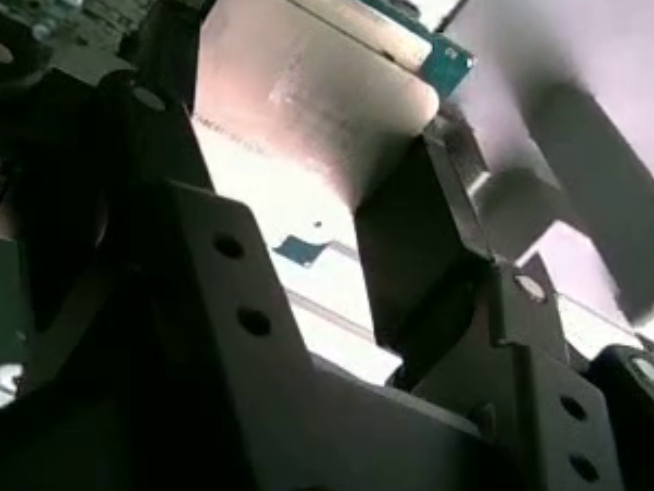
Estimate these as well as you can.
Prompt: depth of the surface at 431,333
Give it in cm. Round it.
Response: 13 cm.

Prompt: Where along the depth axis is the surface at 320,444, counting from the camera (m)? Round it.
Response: 0.07 m.

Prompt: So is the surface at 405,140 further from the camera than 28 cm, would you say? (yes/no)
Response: No.

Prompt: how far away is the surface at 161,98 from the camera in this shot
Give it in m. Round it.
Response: 0.11 m.

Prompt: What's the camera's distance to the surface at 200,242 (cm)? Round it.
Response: 9 cm.

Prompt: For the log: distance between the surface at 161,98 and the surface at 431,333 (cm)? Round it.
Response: 5 cm.

